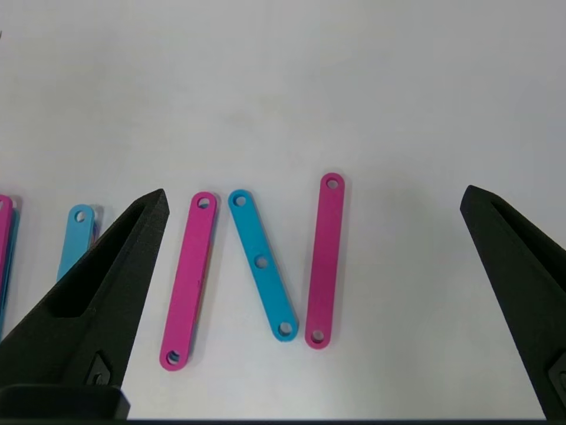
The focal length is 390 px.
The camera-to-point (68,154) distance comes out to 32.8 cm.
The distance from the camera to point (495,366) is 24.5 cm.
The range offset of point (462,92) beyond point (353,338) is 4.4 cm.
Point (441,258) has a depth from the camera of 26.9 cm.
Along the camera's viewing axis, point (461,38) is 31.8 cm out.
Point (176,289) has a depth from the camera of 27.3 cm.
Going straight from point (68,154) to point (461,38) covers 34.5 cm.
